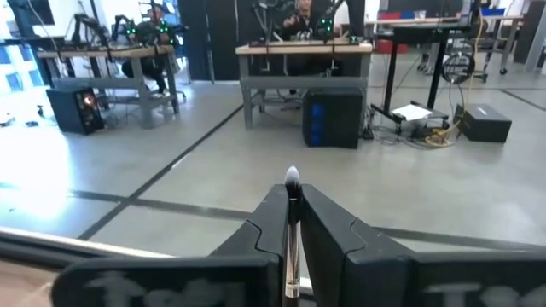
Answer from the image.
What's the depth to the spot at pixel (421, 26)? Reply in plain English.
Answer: The spot at pixel (421, 26) has a depth from the camera of 2.51 m.
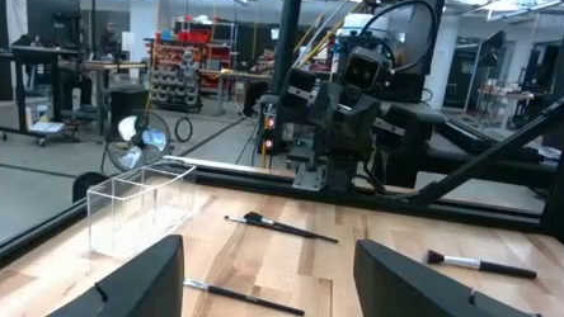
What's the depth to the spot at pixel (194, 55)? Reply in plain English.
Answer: The spot at pixel (194, 55) has a depth from the camera of 3.83 m.
